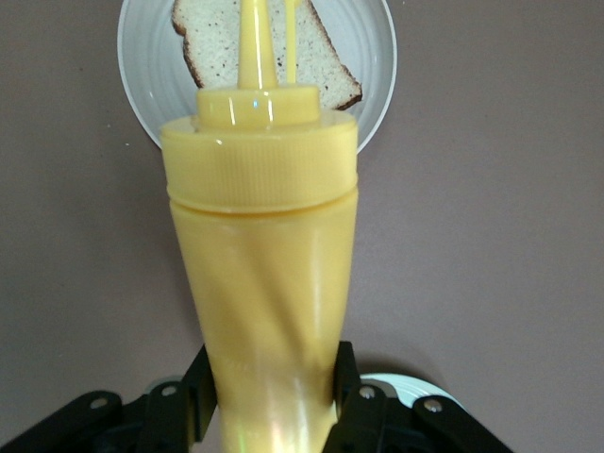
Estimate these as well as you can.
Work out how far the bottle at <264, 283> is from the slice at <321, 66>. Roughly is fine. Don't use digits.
Twenty-two centimetres.
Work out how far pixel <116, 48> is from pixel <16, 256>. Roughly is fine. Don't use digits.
Eighteen centimetres.
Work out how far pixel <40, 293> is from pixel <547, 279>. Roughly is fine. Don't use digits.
Forty-three centimetres.
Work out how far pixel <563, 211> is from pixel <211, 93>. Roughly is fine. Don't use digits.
Thirty-five centimetres.
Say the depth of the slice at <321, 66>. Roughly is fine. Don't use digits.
Twenty-eight centimetres.
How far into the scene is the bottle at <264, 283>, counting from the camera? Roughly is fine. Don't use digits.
Eleven centimetres.
